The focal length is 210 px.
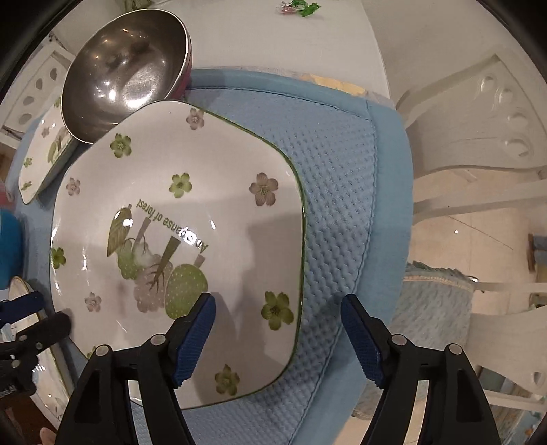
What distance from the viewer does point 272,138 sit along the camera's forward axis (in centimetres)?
14.8

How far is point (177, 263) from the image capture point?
0.431 feet

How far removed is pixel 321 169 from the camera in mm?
144

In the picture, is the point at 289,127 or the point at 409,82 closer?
the point at 289,127

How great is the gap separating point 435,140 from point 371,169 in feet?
1.52

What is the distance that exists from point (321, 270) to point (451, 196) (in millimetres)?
393

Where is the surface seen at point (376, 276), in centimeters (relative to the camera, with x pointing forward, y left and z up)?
(13.4, -7.1, -2.5)

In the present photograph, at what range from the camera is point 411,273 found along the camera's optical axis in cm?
48.6

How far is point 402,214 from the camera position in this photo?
0.463 ft

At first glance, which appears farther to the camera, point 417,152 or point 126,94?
point 417,152

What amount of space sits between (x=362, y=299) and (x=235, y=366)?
9.3cm

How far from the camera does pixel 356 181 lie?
14.4 cm

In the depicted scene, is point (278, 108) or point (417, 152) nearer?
point (278, 108)

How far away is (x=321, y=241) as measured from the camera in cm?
13.7

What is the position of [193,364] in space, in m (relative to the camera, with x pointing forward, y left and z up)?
(0.074, 0.034, -0.052)

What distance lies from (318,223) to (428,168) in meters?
0.48

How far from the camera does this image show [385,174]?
0.478 ft

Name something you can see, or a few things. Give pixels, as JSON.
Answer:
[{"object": "white table", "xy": [259, 37]}]
